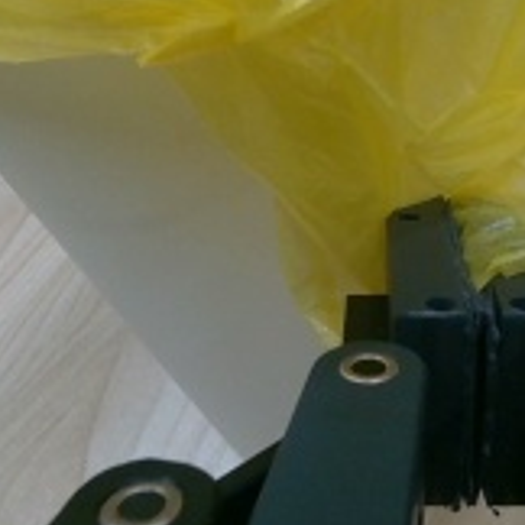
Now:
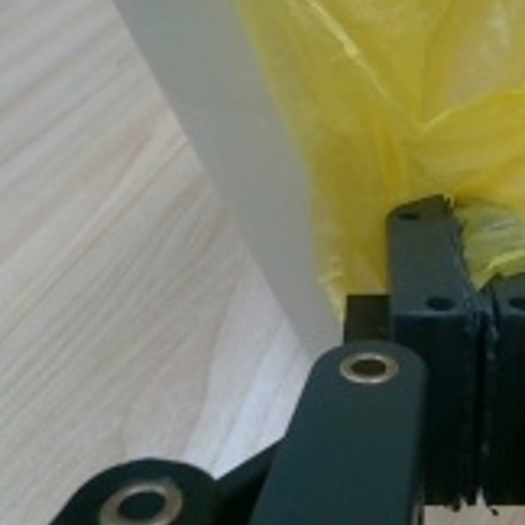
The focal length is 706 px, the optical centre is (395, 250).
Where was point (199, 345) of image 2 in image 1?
[79, 421]
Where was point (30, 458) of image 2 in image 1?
out of view
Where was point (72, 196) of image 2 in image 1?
out of view
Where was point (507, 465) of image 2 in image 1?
on the gripper
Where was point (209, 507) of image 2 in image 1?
on the gripper
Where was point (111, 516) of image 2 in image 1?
on the gripper
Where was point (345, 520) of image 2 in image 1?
on the gripper
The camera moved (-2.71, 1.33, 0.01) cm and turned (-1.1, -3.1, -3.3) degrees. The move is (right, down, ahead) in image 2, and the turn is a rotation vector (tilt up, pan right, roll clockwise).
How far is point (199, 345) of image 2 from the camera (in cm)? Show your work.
In image 1: (79, 421)
Lens distortion: small
Corrected for the turn = (79, 421) rotated by (1.1, 3.1, 3.3) degrees = (116, 386)
Disparity in x = 116 - 199 = -83 px
Pixels from centre = 116 - 395 = -279 px
Depth = (focal length · move right - pixels from centre · move ahead) / disparity = (706 · (-2.71) - (-279) · 0.01) / (-83) = (-1913.26 - (-2.79)) / (-83) = -1910.47 / (-83) = 23.0 cm
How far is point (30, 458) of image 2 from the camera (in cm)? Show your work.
In image 1: out of view, so can't triangulate
Depth by eye ≈ 20.7 cm
